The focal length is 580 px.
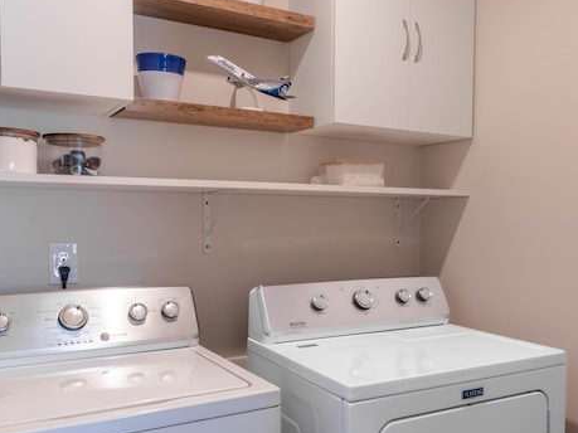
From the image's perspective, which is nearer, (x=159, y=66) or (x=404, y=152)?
(x=159, y=66)

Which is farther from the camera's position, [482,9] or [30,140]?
[482,9]

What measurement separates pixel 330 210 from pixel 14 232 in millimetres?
1143

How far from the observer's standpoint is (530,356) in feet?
5.32

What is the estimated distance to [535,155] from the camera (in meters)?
2.01

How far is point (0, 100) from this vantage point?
1656 millimetres

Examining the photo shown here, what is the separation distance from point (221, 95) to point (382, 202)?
825mm

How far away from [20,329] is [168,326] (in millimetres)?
398

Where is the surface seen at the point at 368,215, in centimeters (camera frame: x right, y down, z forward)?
(33, 0, 242)

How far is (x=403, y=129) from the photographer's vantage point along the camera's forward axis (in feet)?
6.84

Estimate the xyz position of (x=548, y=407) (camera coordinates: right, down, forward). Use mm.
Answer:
(750, 551, 1637)

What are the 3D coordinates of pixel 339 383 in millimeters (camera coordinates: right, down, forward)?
(121, 400, 1369)

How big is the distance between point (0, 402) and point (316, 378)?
28.7 inches

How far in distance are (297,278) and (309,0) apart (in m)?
1.01

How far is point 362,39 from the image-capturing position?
6.54ft

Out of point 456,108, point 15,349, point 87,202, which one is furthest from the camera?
point 456,108

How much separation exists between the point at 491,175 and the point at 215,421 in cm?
145

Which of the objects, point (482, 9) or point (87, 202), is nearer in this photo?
point (87, 202)

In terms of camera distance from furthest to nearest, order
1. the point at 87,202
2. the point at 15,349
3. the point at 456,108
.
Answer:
the point at 456,108 > the point at 87,202 > the point at 15,349

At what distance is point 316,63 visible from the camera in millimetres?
2028

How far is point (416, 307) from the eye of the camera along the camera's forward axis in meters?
2.10

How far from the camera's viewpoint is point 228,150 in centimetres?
210

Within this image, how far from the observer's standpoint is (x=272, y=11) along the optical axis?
1951 mm
